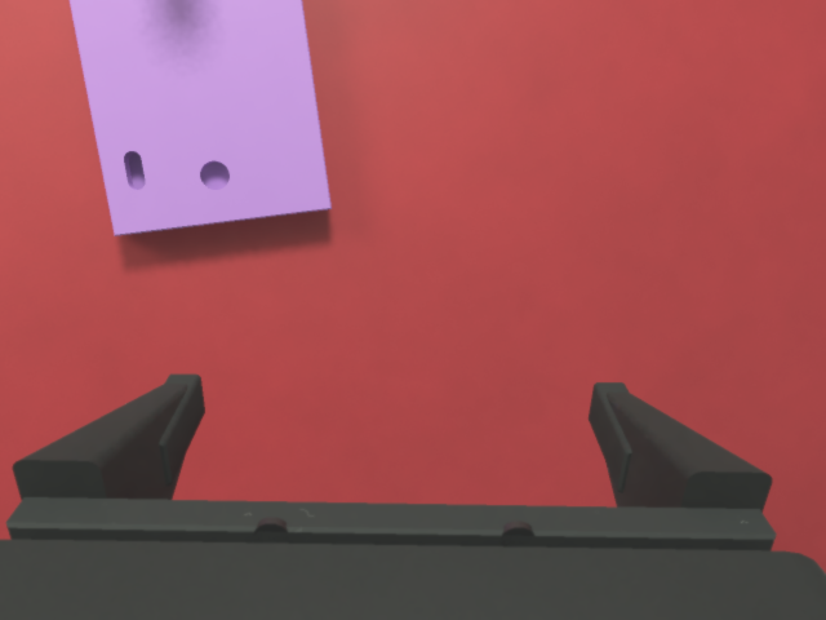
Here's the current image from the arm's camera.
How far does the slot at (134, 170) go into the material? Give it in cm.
0.9

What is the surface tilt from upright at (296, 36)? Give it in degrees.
90

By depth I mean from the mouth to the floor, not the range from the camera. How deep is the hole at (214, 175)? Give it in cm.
0.6

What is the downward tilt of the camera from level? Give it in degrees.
76

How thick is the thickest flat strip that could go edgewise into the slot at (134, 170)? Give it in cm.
0.6

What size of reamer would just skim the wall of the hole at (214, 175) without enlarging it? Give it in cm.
1.0

